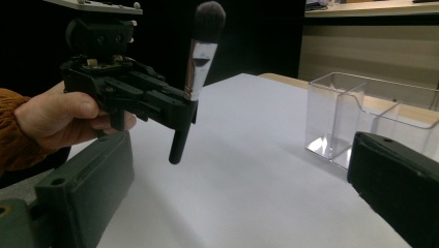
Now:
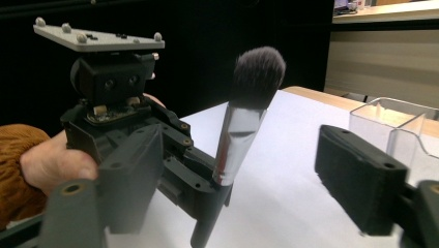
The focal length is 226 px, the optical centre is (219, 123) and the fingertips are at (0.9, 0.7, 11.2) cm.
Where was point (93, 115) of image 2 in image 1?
[87, 65]
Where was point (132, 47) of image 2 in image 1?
[118, 10]
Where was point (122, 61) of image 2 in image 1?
[110, 22]
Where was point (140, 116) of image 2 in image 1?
[124, 69]
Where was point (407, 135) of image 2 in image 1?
[349, 98]
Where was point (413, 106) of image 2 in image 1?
[358, 78]
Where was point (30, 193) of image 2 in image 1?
[25, 142]
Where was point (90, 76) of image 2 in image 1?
[86, 31]
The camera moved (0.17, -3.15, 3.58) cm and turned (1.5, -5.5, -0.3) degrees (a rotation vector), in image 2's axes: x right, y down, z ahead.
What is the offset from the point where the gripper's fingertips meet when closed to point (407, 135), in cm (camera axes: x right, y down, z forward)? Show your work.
Same point in image 1: (349, 98)
Lens distortion: small
Corrected for the turn = (349, 98) rotated by (-1.5, 5.5, 0.3) degrees = (379, 103)
Shift in y = 103 - 135 = -32 px
Pixels from centre = 103 - 123 = -20 px
Depth = (focal length * move down - pixels from centre * move ahead) / shift = (226 * (-3.15) - (-20) * 3.58) / (-32) = (-711.9 - (-71.6)) / (-32) = -640.3 / (-32) = 20.0 cm
Right of the camera ~ 16.9 cm
Down from the camera ~ 1.1 cm
Offset = (right, down, depth) - fingertips = (16.9, 1.1, 20.0) - (0.9, 0.7, 11.2) = (16.0, 0.4, 8.8) cm
Would closing now pinch that exact spot? no
